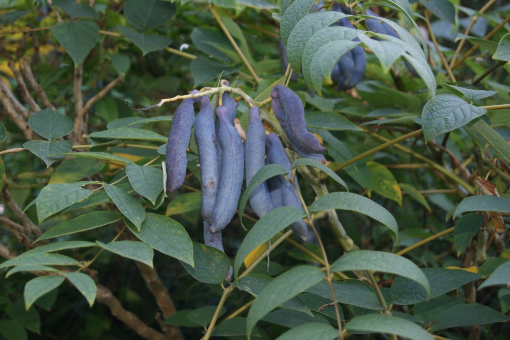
Is the curved blue pod near [227, 171] small enough across to fit a 0.7 cm opening? (yes/no) Answer: no
With the gripper opened to 8.6 cm, will the cluster of blue pod near [238, 158] fit between the fingers? (yes/no) Answer: no
Figure out the length of the curved blue pod near [227, 171]. (in centimetres) Answer: 9.6
What does the thin twig near [233, 42] measure across, in centimetres? Answer: 0.5
how far away is the curved blue pod near [227, 171] from the camera in this shot
(in centimetres) Answer: 59.3
For the thin twig near [233, 42] and the cluster of blue pod near [238, 158], which is farther from the camera? Answer: thin twig
